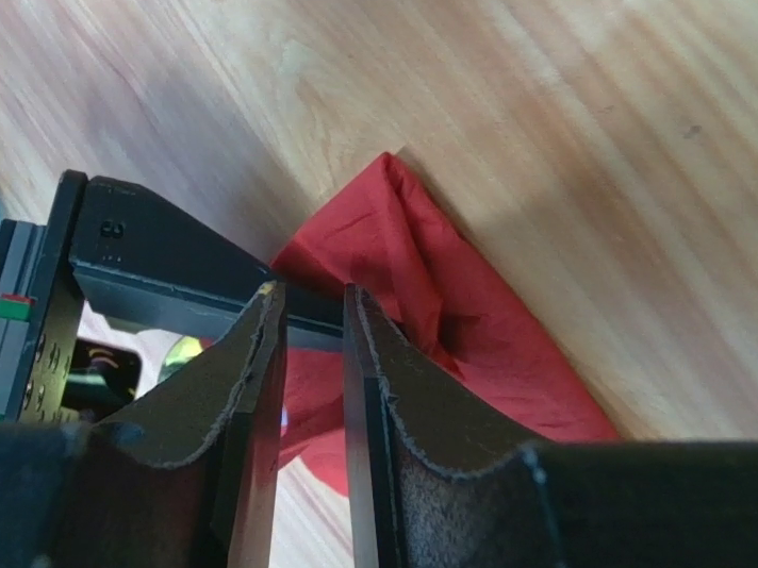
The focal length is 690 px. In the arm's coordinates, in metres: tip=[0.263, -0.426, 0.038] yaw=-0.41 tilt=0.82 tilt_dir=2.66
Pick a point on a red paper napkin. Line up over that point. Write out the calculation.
Red paper napkin: at (378, 240)
Going straight down, the gripper lands at: (369, 261)
Error right in the image ≈ 0.002 m
Error up in the image ≈ 0.007 m
Image right, in the arm's axes = (cos(yaw), sin(yaw)) = (cos(-0.41), sin(-0.41)) = (0.917, -0.399)
Image up, in the arm's axes = (-sin(yaw), cos(yaw)) = (0.399, 0.917)
Move = error right × image right + error up × image up = 0.002 × (0.917, -0.399) + 0.007 × (0.399, 0.917) = (0.005, 0.006) m
New position = tip + move = (0.263, -0.426) + (0.005, 0.006) = (0.268, -0.420) m
Length of the move = √(0.005² + 0.006²) = 0.008 m
Lined up to begin with (within 0.02 m)? 0.008 < 0.02, so yes
